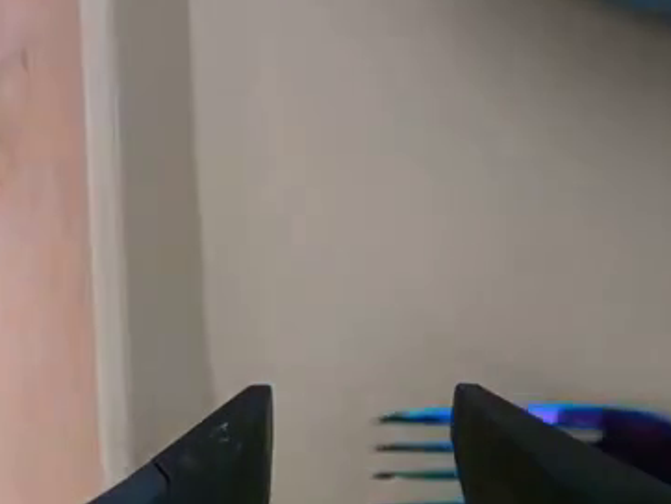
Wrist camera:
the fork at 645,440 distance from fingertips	65 mm
